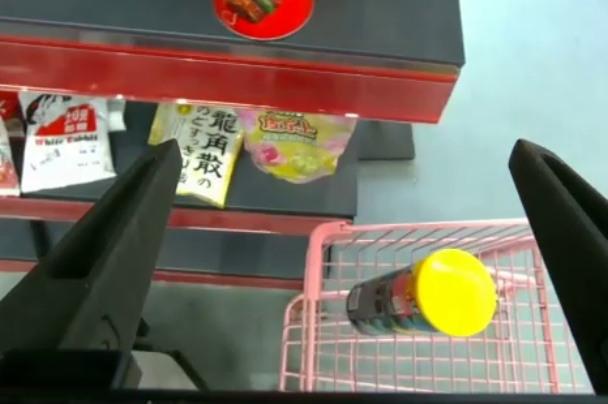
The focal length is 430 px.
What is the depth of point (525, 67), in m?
1.474
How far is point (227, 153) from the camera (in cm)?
66.3
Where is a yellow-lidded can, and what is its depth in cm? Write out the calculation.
Location: (435, 297)
Endpoints: (422, 259), (422, 331)
Size in pixels = 331 − 259 = 72 px
True size ≈ 6.1 cm
Depth = focal length × true size / size in pixels = 430 × 6.1 / 72 = 36.4 cm
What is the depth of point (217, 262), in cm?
100.2
